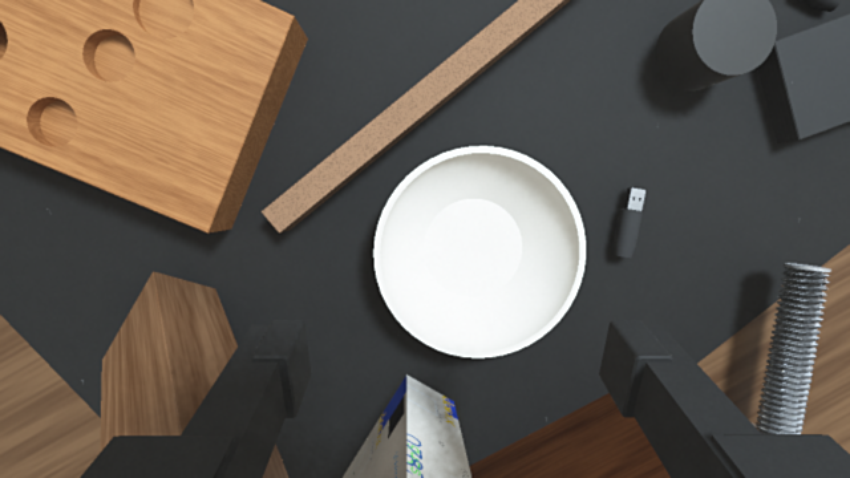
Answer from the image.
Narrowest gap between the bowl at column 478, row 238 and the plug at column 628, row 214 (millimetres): 32
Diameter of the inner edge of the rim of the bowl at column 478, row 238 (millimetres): 101
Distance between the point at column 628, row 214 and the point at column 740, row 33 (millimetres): 99
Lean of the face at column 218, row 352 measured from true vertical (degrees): 0
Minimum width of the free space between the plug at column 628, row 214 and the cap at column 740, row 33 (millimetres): 60
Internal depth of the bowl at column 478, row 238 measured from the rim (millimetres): 25
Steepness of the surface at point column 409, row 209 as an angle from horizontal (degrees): 46
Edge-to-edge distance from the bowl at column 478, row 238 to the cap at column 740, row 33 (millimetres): 89
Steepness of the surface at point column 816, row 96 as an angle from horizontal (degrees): 0
